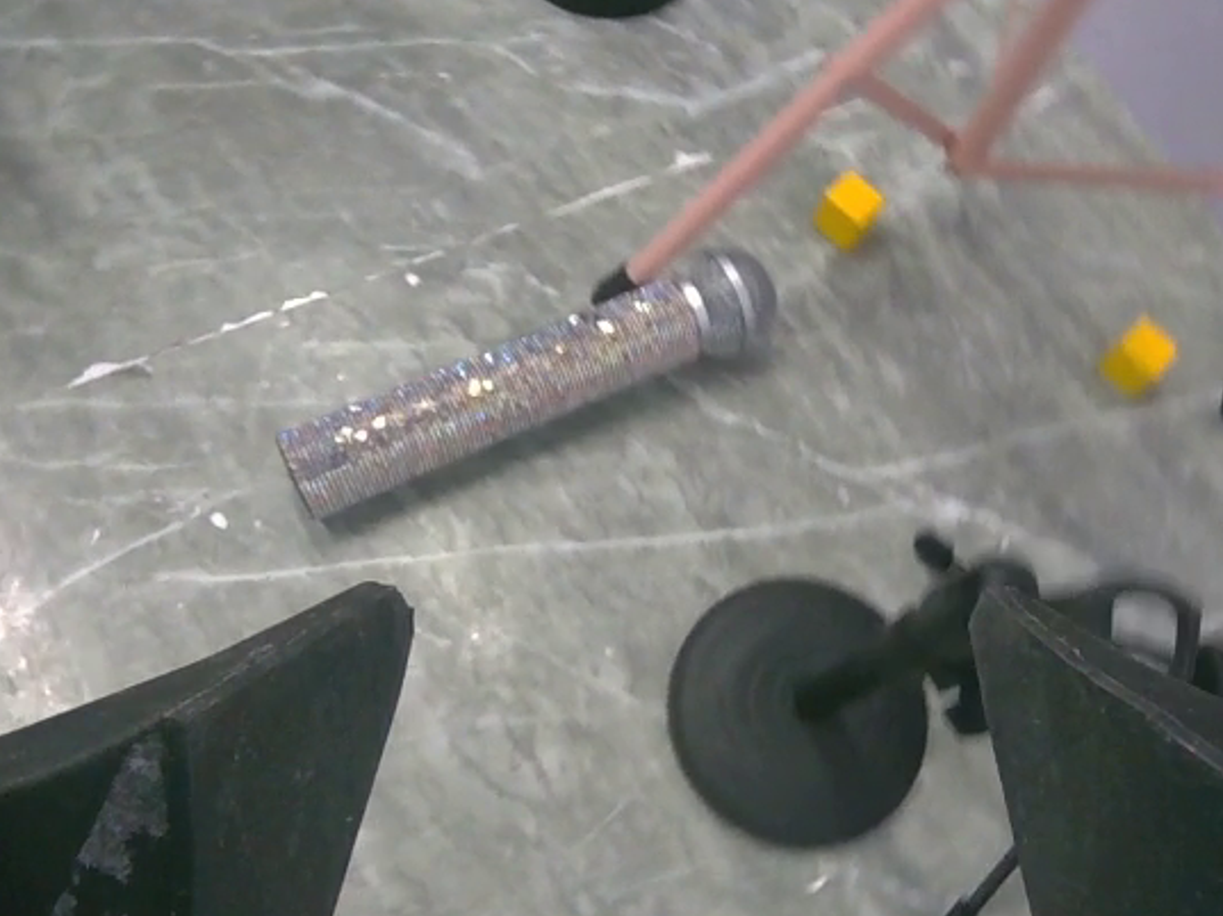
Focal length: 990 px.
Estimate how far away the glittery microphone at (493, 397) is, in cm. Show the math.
True size ≈ 22.4 cm
Opposite edges: (293, 478), (773, 286)
Apparent size = √((773 - 293)² + (478 - 286)²) = 517 px
Depth = focal length · true size / apparent size = 990 · 22.4 / 517 = 42.9 cm
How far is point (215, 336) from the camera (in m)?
0.441
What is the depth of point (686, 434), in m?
0.472
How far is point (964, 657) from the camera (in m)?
0.288
